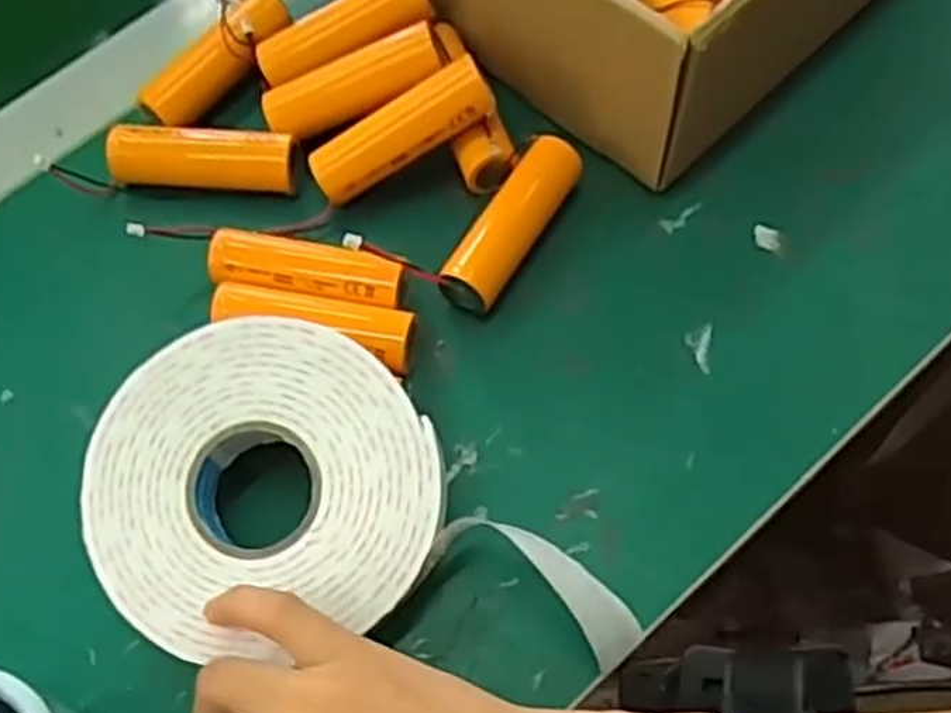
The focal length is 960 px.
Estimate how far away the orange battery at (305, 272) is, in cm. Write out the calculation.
Endpoints: (207, 253), (403, 282)
Physical size ≈ 7.2 cm
Size in the image = √((403 − 207)² + (282 − 253)²) = 198 px
Depth = focal length × physical size / size in the image = 960 × 7.2 / 198 = 34.9 cm
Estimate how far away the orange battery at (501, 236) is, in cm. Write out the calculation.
Endpoints: (566, 141), (454, 306)
Physical size ≈ 7.4 cm
Size in the image = √((566 − 454)² + (306 − 141)²) = 199 px
Depth = focal length × physical size / size in the image = 960 × 7.4 / 199 = 35.7 cm
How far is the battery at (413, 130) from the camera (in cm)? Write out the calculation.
Endpoints: (316, 183), (485, 81)
Physical size ≈ 7.3 cm
Size in the image = √((485 − 316)² + (183 − 81)²) = 197 px
Depth = focal length × physical size / size in the image = 960 × 7.3 / 197 = 35.6 cm
